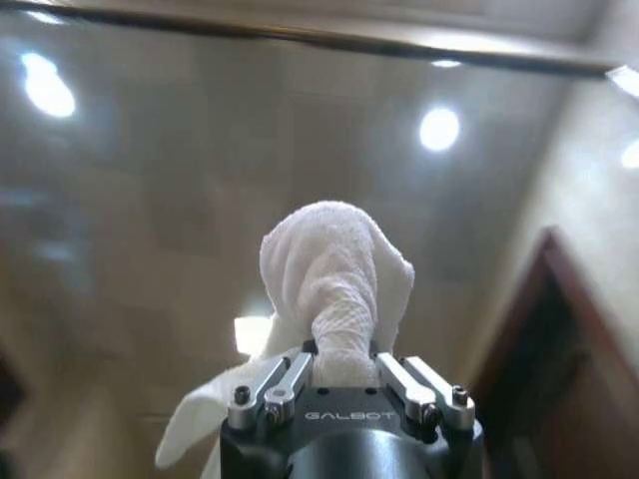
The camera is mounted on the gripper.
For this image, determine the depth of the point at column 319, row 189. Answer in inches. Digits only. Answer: 49.0
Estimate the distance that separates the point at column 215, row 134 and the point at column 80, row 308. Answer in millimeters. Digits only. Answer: 1102
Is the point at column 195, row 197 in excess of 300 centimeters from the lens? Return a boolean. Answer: False
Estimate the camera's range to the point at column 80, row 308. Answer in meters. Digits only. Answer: 1.613
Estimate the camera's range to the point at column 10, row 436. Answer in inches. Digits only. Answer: 59.7
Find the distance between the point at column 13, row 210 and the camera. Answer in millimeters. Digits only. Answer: 1341
